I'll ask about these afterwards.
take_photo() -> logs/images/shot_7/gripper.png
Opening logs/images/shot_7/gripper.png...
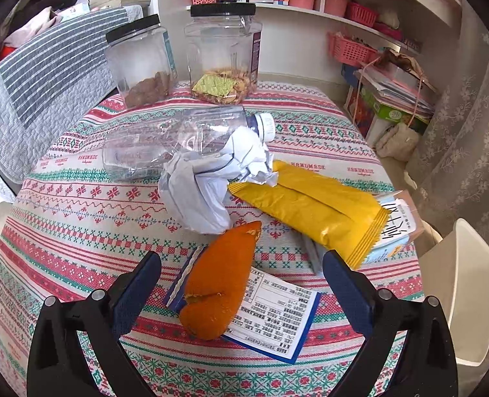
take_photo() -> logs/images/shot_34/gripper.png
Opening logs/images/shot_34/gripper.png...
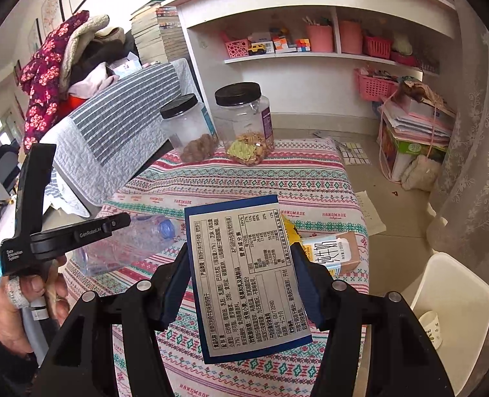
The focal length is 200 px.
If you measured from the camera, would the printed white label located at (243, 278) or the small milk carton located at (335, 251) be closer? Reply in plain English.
The printed white label.
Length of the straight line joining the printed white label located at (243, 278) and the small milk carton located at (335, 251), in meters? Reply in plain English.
Roughly 0.18 m.
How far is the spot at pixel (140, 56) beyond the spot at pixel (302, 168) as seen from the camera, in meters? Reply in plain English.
By about 0.26 m.
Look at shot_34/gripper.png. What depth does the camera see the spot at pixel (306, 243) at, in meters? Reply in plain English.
0.25 m.
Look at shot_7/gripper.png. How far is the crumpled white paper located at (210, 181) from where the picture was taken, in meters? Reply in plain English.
0.13 m.
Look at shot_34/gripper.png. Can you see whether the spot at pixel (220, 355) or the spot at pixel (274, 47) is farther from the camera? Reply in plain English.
the spot at pixel (274, 47)
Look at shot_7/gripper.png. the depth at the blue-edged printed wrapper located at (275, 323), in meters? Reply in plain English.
About 0.11 m from the camera.
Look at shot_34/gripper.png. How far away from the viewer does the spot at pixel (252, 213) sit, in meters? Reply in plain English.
Estimated at 0.11 m.
